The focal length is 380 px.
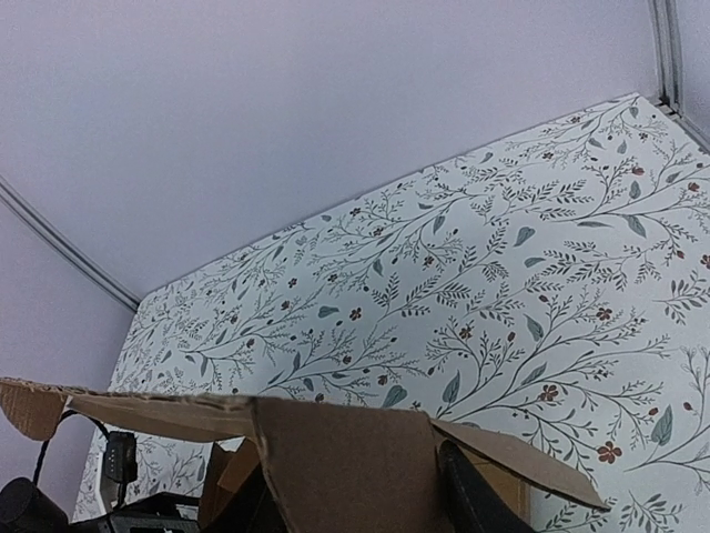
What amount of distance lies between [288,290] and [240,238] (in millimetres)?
208

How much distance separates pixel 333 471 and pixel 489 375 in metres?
0.299

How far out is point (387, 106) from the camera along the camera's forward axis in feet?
1.638

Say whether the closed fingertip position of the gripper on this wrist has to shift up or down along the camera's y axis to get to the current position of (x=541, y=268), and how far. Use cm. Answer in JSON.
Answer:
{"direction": "up", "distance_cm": 4.9}

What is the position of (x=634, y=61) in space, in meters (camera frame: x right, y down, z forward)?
(0.410, -0.300, 0.399)

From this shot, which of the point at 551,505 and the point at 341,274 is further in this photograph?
the point at 341,274

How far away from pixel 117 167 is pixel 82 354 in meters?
0.433

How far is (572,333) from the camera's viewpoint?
11.90 inches

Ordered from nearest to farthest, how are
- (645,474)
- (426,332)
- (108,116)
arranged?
(645,474) → (426,332) → (108,116)

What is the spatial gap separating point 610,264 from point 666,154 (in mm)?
191

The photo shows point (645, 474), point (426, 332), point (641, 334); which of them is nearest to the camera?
point (645, 474)

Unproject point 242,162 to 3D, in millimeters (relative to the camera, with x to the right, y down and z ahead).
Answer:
(-182, -163, 573)

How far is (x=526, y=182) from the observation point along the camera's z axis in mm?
444

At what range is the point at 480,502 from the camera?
65 millimetres

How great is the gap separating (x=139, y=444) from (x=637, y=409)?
26.38 inches

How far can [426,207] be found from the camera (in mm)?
511

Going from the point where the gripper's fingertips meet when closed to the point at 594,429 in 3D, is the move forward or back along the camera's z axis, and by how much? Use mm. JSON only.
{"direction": "forward", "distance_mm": 149}

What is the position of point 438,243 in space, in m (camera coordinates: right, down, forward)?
(0.101, -0.026, 0.459)

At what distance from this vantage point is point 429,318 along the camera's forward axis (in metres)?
0.397

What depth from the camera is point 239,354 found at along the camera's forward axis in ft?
1.698

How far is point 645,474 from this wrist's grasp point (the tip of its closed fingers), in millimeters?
261

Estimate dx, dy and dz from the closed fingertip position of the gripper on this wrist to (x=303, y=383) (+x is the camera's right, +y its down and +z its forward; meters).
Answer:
(-0.063, 0.087, 0.334)

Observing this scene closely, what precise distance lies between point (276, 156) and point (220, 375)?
342mm

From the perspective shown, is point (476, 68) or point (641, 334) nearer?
point (641, 334)

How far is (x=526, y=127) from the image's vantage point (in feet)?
1.658

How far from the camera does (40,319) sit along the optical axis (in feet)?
1.996

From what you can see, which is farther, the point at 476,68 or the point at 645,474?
the point at 476,68
